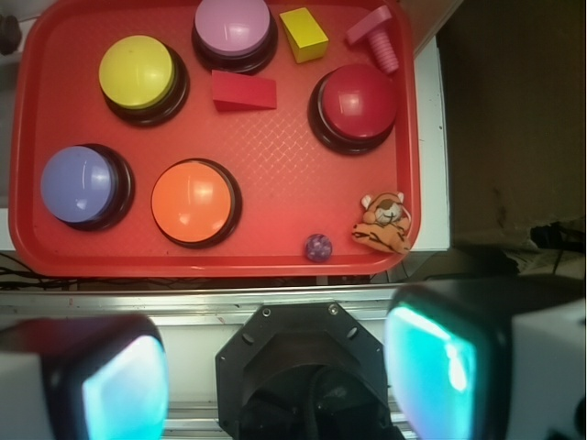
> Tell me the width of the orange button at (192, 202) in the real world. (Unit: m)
Approximately 0.079 metres
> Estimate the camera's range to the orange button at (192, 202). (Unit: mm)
Approximately 273 millimetres
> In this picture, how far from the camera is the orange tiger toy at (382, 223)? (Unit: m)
Approximately 0.284 metres
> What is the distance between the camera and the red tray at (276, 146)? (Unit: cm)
Approximately 30.8 centimetres
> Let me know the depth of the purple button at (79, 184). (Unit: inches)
Approximately 10.6 inches
